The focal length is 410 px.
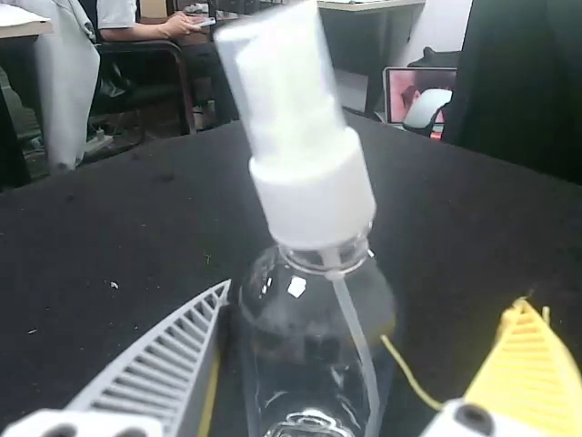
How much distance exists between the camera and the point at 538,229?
28.1cm

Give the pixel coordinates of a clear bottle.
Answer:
(305, 350)

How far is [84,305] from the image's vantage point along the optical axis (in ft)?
0.696

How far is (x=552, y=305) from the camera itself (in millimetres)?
223

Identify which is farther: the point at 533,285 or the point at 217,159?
the point at 217,159

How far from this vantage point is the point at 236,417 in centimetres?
16.6

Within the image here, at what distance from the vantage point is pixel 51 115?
1.028 m

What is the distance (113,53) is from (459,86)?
942 millimetres

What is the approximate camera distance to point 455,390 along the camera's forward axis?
0.180m

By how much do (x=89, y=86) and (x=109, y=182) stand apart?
2.873 ft

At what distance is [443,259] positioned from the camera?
25.2 centimetres

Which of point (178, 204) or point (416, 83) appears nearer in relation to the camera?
point (178, 204)

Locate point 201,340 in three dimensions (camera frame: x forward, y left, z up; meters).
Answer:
(0.100, 0.019, -0.031)

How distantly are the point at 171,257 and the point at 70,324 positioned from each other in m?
0.064

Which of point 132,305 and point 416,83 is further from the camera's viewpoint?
point 416,83

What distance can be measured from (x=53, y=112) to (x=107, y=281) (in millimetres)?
966

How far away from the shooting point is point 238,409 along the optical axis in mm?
168

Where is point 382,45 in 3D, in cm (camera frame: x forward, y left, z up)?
(169.5, -41.6, 68.4)
